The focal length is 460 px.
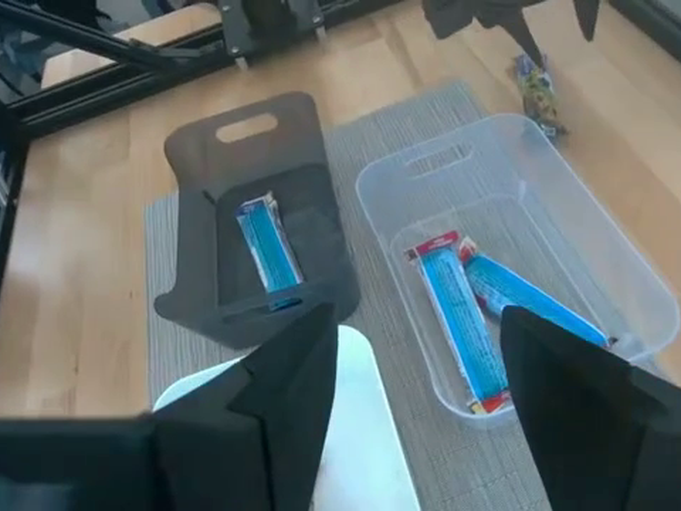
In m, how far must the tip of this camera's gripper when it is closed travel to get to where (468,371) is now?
0.21

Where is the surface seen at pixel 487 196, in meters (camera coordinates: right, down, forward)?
(0.130, -0.052, 0.396)

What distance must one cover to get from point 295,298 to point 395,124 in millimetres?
246

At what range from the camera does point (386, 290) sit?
0.38 metres

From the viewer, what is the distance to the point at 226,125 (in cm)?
43.8

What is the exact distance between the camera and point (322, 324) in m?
0.09

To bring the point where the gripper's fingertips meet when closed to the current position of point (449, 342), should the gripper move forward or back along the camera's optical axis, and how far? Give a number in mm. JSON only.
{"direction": "forward", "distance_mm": 214}

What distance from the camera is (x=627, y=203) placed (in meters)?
0.36

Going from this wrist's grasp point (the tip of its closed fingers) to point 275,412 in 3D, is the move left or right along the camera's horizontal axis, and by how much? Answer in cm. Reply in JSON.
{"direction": "left", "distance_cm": 2.9}

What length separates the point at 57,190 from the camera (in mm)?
569

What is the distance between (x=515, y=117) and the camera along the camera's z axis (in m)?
0.33

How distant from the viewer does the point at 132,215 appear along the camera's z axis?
1.664 ft

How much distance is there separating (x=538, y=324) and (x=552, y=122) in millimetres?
390

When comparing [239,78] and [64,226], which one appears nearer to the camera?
[64,226]

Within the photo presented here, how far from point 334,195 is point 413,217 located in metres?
0.07

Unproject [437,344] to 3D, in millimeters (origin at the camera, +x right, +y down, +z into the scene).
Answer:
(73, 66, 339)

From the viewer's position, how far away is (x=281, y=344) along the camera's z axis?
83 millimetres

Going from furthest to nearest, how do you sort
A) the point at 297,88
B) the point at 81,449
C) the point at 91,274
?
the point at 297,88, the point at 91,274, the point at 81,449

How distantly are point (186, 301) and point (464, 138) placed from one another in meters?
0.24

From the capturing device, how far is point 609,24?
0.47 meters

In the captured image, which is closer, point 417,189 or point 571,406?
point 571,406

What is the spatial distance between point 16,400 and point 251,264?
0.760 feet

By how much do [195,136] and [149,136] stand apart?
17.5cm

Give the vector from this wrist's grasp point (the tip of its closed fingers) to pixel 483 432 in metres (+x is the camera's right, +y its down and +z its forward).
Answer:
(0.075, 0.099, 0.191)

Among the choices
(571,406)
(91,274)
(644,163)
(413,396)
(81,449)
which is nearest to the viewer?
(81,449)

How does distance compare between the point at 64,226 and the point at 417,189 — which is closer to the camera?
the point at 417,189

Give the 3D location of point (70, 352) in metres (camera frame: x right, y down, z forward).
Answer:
(-0.240, 0.087, 0.429)
